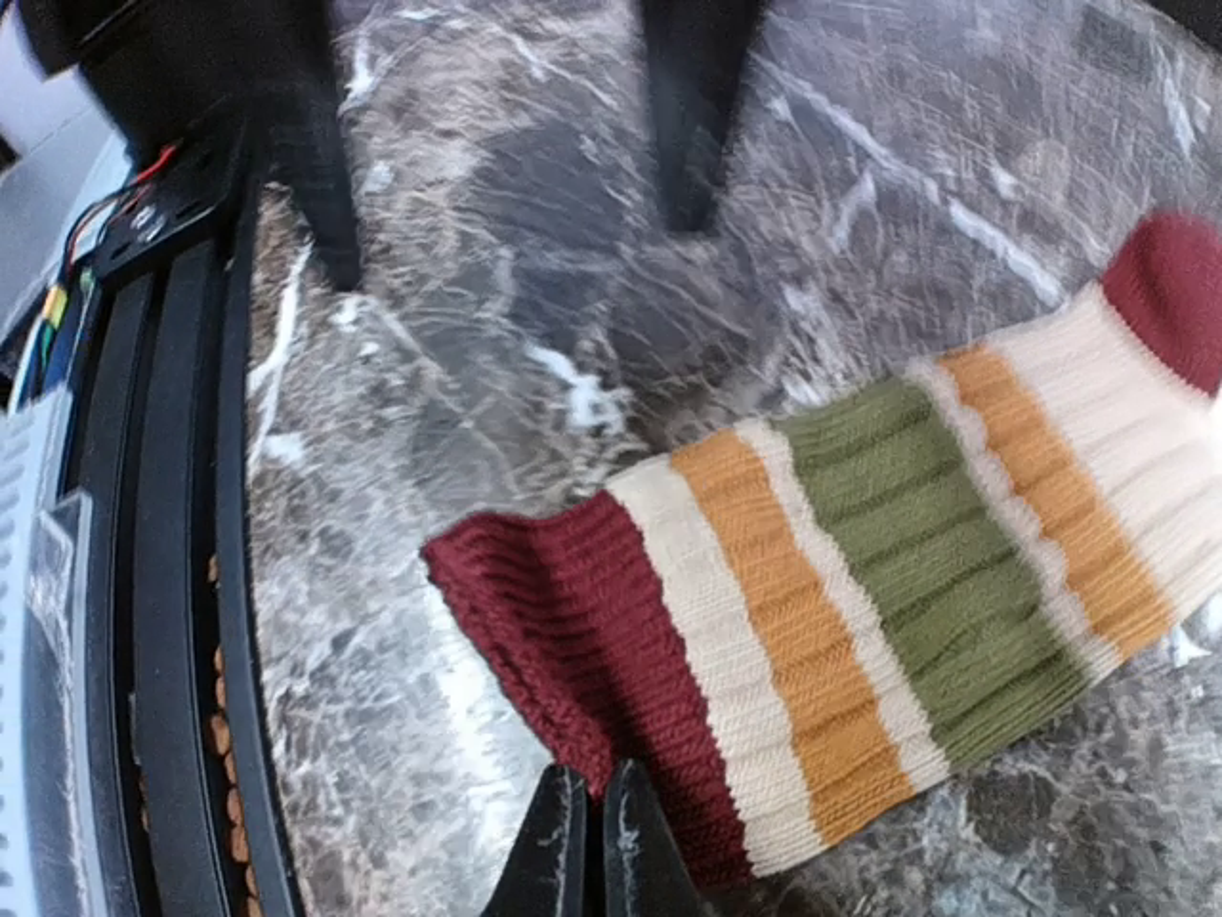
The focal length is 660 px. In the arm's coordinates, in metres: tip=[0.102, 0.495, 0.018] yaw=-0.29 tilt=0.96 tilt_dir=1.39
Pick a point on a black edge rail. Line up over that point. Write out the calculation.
Black edge rail: at (243, 698)
Where the gripper would land: (595, 792)
Gap right in the picture ≈ -0.077 m
Gap up in the picture ≈ 0.014 m
Picture right, in the arm's axes = (cos(yaw), sin(yaw)) = (cos(-0.29), sin(-0.29)) = (0.958, -0.286)
Picture up, in the arm's axes = (-sin(yaw), cos(yaw)) = (0.286, 0.958)
Move = gap right × picture right + gap up × picture up = -0.077 × (0.958, -0.286) + 0.014 × (0.286, 0.958) = (-0.070, 0.035) m
Goal = tip + move = (0.102, 0.495) + (-0.070, 0.035) = (0.032, 0.530) m
Length of the move = √((-0.070)² + 0.035²) = 0.078 m
Lined up before the move (within 0.02 m)? 0.078 ≥ 0.02, so no
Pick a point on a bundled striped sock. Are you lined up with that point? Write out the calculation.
Bundled striped sock: at (808, 612)
Where the gripper would land: (595, 792)
Gap right in the picture ≈ 0.037 m
Gap up in the picture ≈ 0.028 m
Picture right, in the arm's axes = (cos(yaw), sin(yaw)) = (cos(-0.29), sin(-0.29)) = (0.958, -0.286)
Picture up, in the arm's axes = (-sin(yaw), cos(yaw)) = (0.286, 0.958)
Move = gap right × picture right + gap up × picture up = 0.037 × (0.958, -0.286) + 0.028 × (0.286, 0.958) = (0.043, 0.016) m
Goal = tip + move = (0.102, 0.495) + (0.043, 0.016) = (0.145, 0.511) m
Length of the move = √(0.043² + 0.016²) = 0.046 m
Lined up (within 0.02 m)? 0.046 ≥ 0.02, so no
